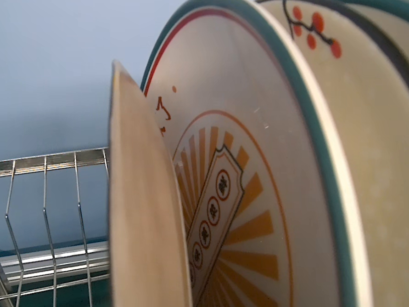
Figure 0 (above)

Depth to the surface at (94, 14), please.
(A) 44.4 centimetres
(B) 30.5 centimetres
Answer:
(B) 30.5 centimetres
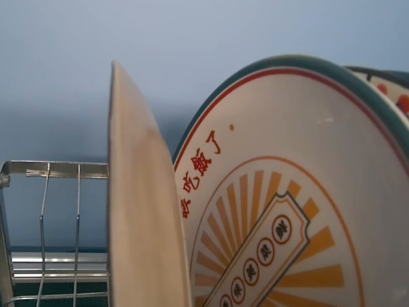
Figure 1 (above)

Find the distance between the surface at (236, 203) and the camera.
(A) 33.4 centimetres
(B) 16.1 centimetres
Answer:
(B) 16.1 centimetres
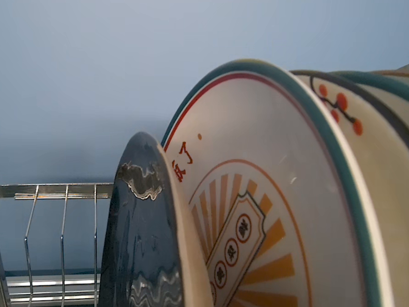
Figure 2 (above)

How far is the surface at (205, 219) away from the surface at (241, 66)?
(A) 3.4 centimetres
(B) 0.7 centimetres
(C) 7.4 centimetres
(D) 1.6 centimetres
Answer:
(C) 7.4 centimetres
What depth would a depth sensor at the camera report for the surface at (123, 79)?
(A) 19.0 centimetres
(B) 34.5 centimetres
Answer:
(B) 34.5 centimetres
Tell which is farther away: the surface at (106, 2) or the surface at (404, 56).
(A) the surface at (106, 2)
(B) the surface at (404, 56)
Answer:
(B) the surface at (404, 56)
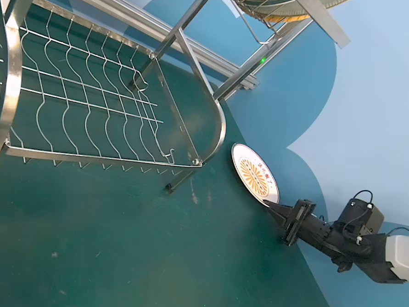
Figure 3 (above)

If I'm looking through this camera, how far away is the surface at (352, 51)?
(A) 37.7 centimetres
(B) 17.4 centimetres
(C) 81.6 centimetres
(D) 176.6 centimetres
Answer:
(C) 81.6 centimetres
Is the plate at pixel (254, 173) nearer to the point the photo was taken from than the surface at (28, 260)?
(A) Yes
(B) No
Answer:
(B) No
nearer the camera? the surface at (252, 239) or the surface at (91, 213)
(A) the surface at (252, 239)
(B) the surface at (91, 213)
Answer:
(B) the surface at (91, 213)
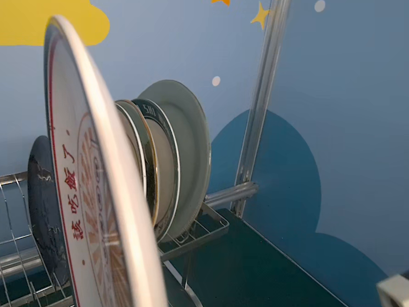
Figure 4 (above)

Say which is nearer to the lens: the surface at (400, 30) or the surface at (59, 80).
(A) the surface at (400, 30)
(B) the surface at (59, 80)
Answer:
(B) the surface at (59, 80)
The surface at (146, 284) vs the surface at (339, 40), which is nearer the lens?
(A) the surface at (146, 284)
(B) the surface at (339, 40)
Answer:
(A) the surface at (146, 284)
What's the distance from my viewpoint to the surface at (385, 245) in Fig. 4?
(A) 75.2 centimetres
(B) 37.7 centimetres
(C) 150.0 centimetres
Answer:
(A) 75.2 centimetres
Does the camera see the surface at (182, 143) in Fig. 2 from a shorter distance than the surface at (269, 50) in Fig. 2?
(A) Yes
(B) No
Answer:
(A) Yes
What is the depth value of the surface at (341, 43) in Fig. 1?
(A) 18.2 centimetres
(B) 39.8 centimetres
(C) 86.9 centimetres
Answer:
(B) 39.8 centimetres
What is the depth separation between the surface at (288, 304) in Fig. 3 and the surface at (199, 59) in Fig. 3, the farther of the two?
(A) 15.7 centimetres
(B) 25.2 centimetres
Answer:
(A) 15.7 centimetres
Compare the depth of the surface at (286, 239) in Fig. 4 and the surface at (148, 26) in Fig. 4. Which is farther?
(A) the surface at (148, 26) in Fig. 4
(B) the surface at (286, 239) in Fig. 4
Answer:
(B) the surface at (286, 239) in Fig. 4
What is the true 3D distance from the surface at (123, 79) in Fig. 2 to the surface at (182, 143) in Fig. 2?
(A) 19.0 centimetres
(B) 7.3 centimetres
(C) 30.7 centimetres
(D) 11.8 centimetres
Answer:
(A) 19.0 centimetres
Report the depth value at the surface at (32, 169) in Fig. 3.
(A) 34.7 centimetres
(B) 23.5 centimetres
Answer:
(A) 34.7 centimetres
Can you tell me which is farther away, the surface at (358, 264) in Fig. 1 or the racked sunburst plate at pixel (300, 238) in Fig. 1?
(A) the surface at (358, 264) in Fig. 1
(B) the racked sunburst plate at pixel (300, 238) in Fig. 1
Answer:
(B) the racked sunburst plate at pixel (300, 238) in Fig. 1
